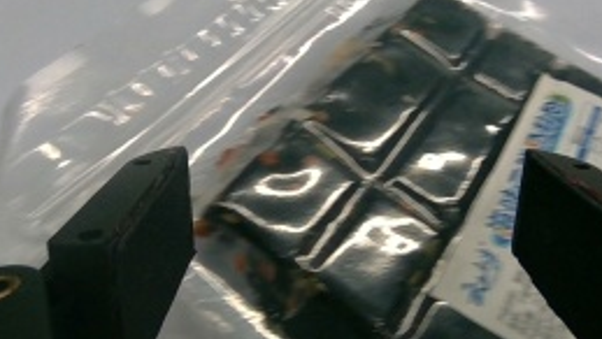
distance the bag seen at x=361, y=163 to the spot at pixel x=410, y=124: 2.2cm.
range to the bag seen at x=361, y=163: 14.2cm.
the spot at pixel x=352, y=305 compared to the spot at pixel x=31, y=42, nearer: The spot at pixel x=352, y=305.
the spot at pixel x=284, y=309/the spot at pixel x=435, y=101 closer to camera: The spot at pixel x=284, y=309.
